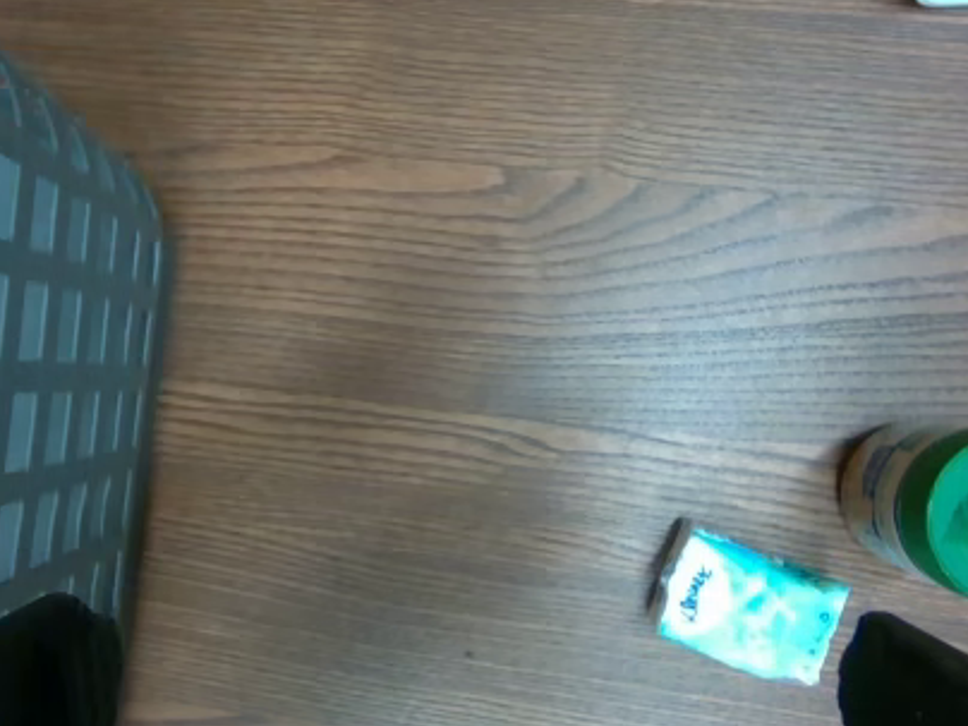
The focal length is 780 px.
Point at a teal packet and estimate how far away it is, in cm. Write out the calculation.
Position in the image: (743, 607)
Edges: (663, 574), (829, 643)
Apparent size = √((829 - 663)² + (643 - 574)²) = 180 px
Real size ≈ 7.6 cm
Depth = focal length · real size / apparent size = 780 · 7.6 / 180 = 32.9 cm
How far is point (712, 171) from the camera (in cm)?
37.7
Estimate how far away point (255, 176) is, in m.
0.395
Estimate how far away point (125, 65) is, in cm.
40.3
